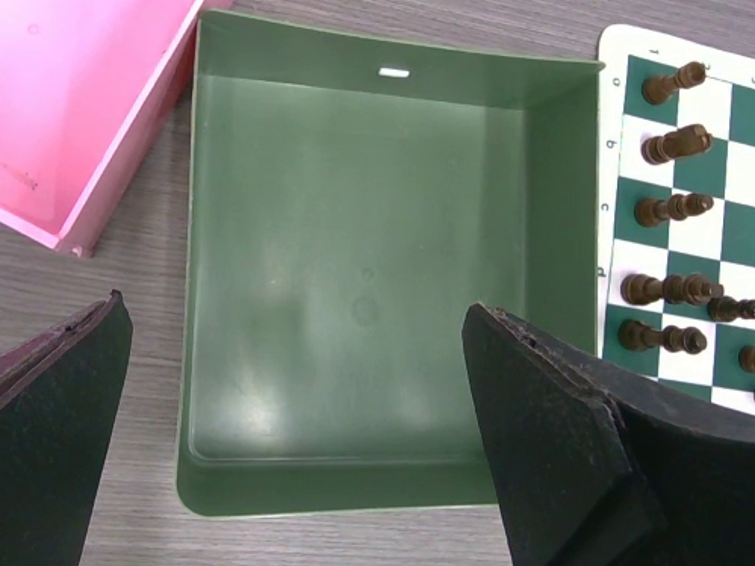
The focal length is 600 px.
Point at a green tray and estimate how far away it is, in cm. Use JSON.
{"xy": [369, 202], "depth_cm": 30.6}
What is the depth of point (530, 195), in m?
0.32
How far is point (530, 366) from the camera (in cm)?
10.7
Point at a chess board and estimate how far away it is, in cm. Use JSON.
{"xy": [740, 244], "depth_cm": 35.1}
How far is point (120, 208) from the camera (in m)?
0.28
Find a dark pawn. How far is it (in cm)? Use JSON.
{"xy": [660, 88], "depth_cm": 34.2}
